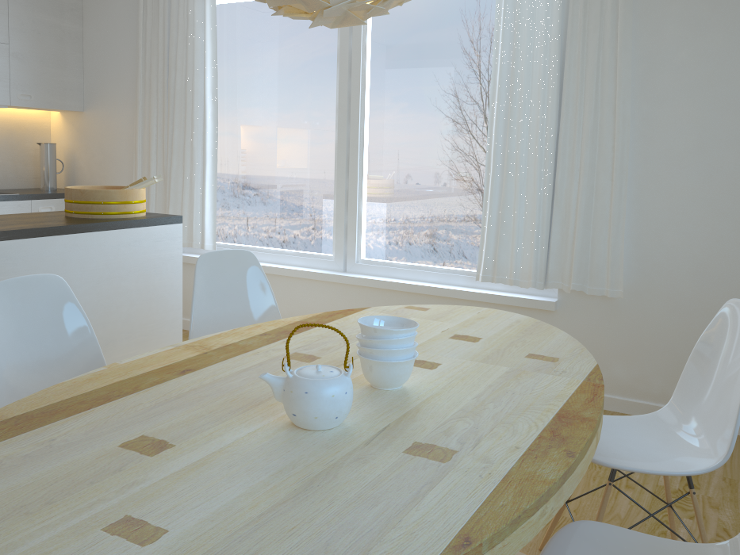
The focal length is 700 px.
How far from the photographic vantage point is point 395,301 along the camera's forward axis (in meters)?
4.23

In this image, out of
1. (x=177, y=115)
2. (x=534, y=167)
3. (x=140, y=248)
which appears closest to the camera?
(x=140, y=248)

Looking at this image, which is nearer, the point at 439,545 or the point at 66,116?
the point at 439,545

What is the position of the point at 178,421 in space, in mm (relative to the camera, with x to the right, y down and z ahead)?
(-396, 297, 1487)

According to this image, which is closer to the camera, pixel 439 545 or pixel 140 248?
pixel 439 545

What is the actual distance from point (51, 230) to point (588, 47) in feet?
8.68

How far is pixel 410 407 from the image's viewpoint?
62.9 inches

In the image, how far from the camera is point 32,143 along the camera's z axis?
17.8 feet

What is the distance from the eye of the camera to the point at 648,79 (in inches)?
133

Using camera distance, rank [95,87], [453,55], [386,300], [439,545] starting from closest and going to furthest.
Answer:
[439,545] < [453,55] < [386,300] < [95,87]

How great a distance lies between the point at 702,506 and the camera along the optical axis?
271cm

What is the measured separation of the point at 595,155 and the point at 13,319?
8.82ft

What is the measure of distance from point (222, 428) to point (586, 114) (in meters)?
2.68

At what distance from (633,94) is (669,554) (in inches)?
98.4

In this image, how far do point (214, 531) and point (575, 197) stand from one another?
114 inches

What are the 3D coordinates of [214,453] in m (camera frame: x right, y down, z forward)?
(-0.29, 0.33, 1.34)

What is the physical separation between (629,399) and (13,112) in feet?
15.5

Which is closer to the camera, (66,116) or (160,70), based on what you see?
(160,70)

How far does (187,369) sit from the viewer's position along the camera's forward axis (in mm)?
1827

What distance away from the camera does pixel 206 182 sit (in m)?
4.72

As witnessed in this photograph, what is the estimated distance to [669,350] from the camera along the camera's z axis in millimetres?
3510

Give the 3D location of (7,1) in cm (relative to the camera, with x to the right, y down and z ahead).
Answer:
(-246, -187, 469)

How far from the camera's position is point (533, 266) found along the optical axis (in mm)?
3629
